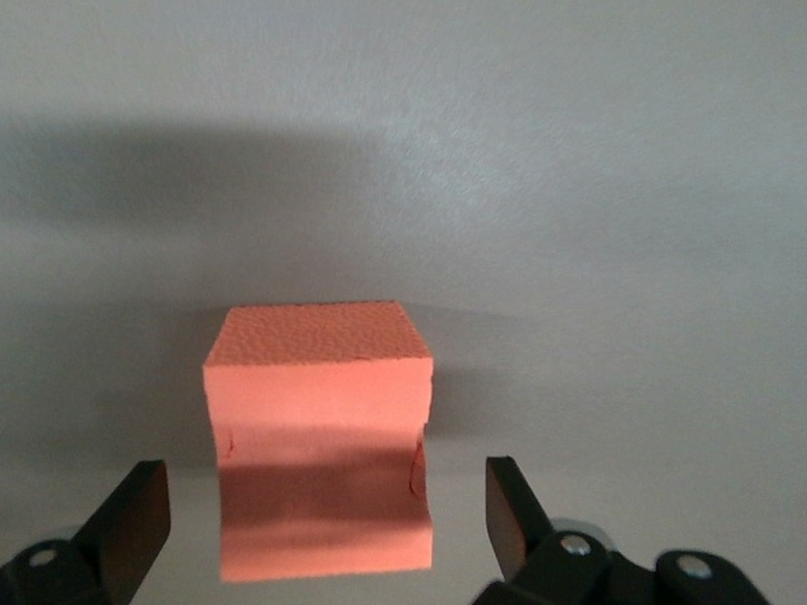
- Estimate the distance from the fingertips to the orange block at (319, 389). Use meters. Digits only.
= 0.039
